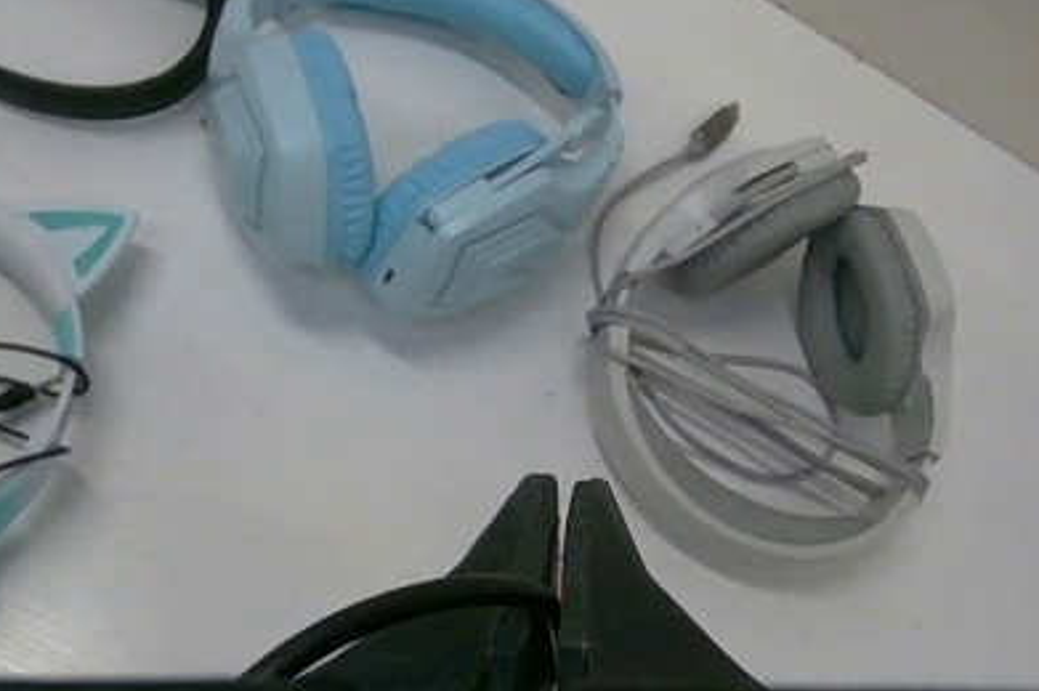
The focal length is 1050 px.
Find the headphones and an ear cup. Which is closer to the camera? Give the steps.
Headphones: at (471, 221), depth ≈ 44.6 cm
Ear cup: at (862, 320), depth ≈ 56.0 cm
Depths: 44.6 < 56.0
Closer to the camera: headphones
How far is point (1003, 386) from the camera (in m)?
0.665
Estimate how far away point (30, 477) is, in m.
0.383
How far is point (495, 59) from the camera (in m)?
0.594
